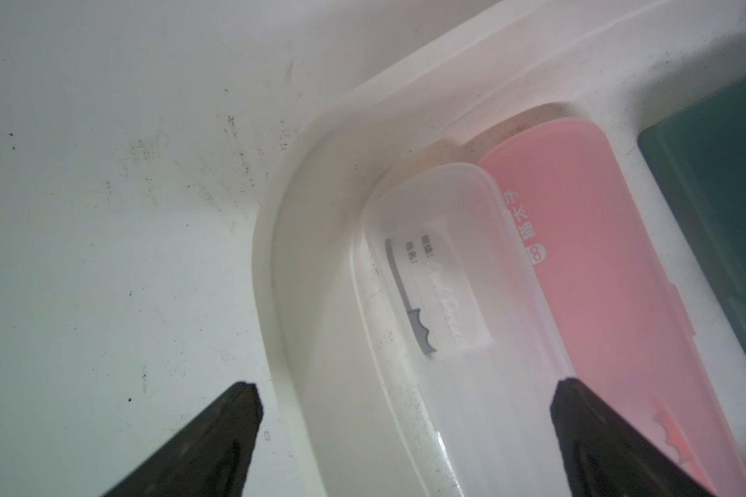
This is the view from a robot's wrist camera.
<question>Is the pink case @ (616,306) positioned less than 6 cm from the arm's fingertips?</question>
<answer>No</answer>
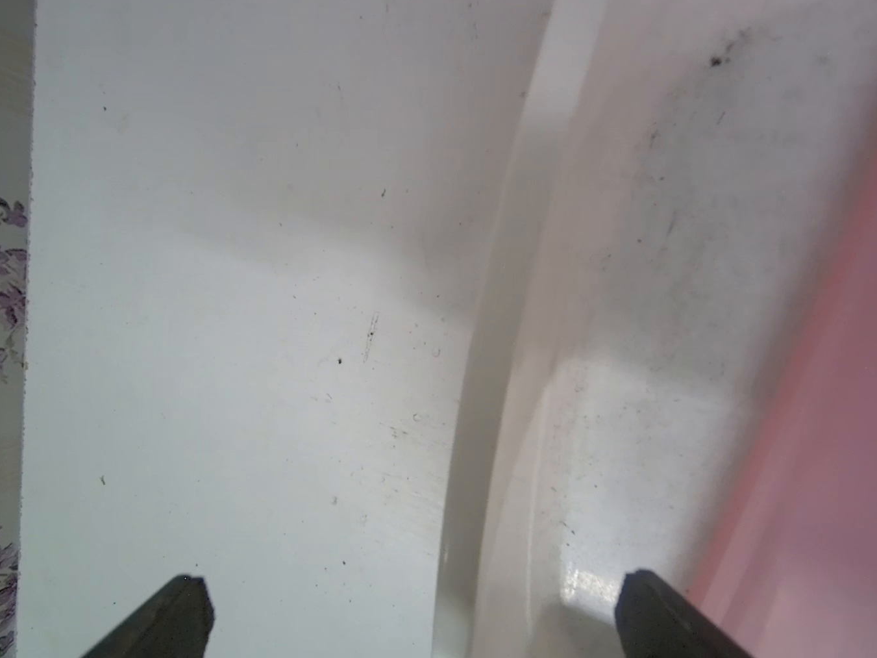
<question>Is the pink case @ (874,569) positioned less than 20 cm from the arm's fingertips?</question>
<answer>Yes</answer>
